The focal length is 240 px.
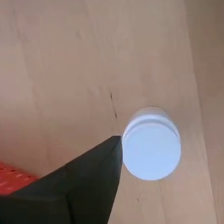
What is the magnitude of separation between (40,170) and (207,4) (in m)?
0.201

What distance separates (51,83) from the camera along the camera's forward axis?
21.2cm

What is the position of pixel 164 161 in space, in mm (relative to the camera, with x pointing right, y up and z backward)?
(31, -29, -135)

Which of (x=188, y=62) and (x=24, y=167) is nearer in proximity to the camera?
(x=188, y=62)

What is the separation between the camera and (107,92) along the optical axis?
20.6 cm

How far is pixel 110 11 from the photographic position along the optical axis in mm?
198

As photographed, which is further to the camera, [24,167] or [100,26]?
[24,167]

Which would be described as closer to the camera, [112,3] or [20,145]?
[112,3]

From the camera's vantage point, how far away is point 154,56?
7.77 inches

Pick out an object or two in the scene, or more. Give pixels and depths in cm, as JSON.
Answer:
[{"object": "white pill bottle", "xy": [151, 153], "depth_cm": 13.7}]

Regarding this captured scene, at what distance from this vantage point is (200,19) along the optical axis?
18.9 cm

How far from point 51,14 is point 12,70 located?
57 millimetres

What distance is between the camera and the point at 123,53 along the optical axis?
0.201 metres

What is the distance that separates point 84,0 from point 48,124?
4.19 inches

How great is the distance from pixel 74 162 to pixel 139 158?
0.215 feet

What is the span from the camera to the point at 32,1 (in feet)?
0.676

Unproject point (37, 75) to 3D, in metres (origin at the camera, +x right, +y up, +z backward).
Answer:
(-0.061, 0.031, -0.213)

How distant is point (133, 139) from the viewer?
0.139 metres
